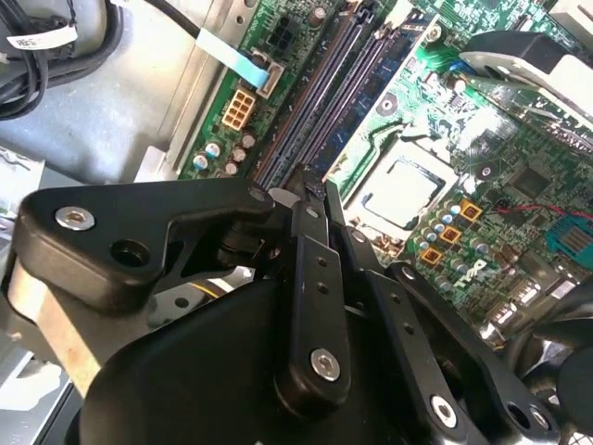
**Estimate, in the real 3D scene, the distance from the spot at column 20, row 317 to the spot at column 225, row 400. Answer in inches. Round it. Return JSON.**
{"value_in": 2}

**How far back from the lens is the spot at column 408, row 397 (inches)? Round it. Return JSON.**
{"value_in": 3}

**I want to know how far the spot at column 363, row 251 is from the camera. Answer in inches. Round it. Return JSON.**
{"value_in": 5}

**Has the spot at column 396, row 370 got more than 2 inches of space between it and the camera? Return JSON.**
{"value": true}

